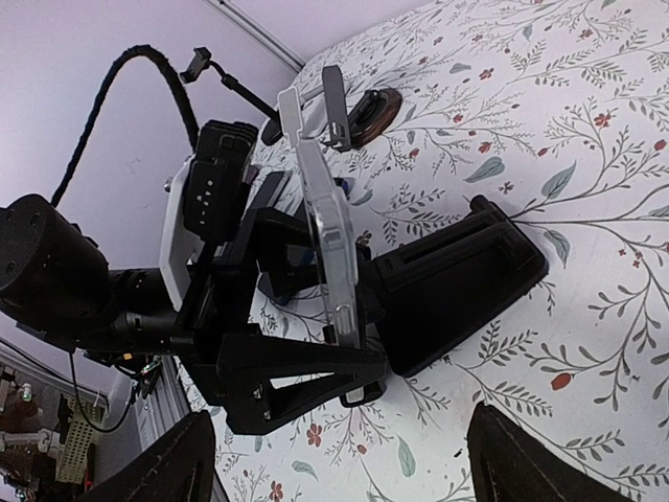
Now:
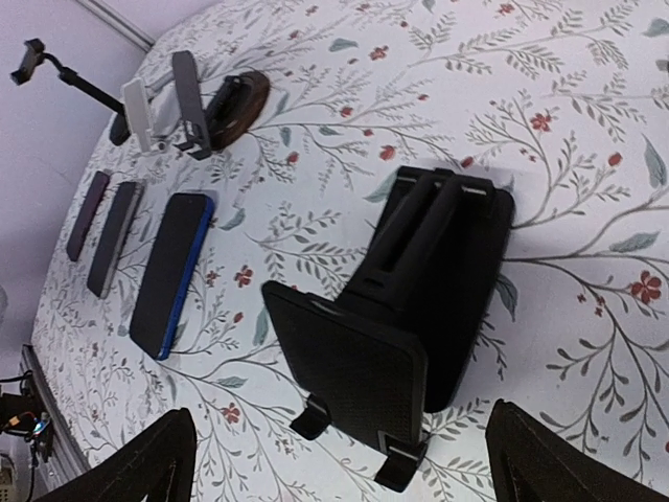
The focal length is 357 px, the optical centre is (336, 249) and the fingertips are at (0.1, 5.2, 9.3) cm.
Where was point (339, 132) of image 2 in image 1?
[451, 133]
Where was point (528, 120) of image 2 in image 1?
[592, 119]
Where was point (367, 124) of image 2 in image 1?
[472, 127]
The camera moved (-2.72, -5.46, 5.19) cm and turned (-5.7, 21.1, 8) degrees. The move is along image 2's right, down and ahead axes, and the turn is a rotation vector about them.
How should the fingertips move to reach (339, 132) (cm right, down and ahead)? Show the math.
In image 1: (451, 133)
Lens distortion: too large to triangulate
Depth ~ 24.4 cm
Right of the camera ~ 0.2 cm
Down from the camera ~ -8.3 cm
From the fingertips = (right, down, depth) - fingertips = (0.2, -8.3, 24.4) - (0.1, 5.2, 9.3) = (0.1, -13.5, 15.1) cm
Is that point where the fingertips would close? no
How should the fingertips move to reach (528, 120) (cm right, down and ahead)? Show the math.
In image 1: (592, 119)
Lens distortion: too large to triangulate
Depth ~ 17.5 cm
Right of the camera ~ 11.0 cm
Down from the camera ~ -7.3 cm
From the fingertips = (right, down, depth) - fingertips = (11.0, -7.3, 17.5) - (0.1, 5.2, 9.3) = (10.9, -12.5, 8.2) cm
Is that point where the fingertips would close? no
